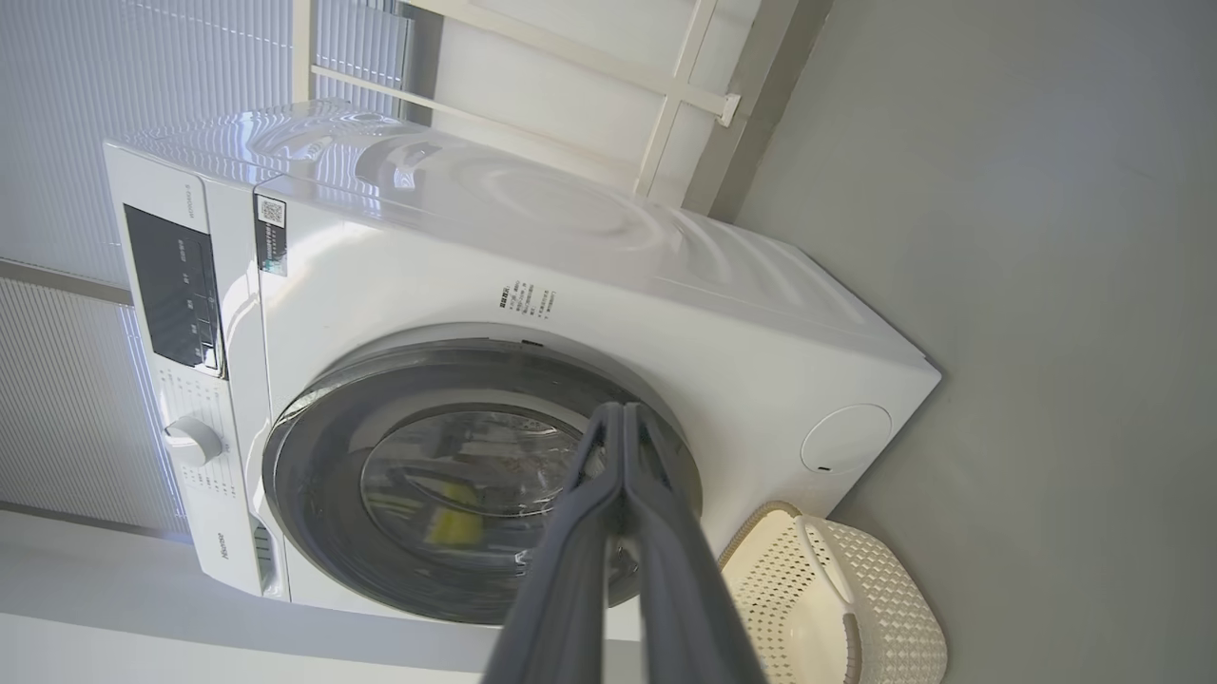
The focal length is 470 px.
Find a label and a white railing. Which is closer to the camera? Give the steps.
Label: pixel (272, 210), depth ≈ 35.6 cm
White railing: pixel (669, 84), depth ≈ 106.5 cm
Comparison: 35.6 < 106.5
Closer: label
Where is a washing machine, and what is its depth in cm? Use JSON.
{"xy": [412, 295], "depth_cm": 39.9}
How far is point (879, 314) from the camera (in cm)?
63.4
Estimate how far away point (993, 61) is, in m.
0.539
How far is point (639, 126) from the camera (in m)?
1.115
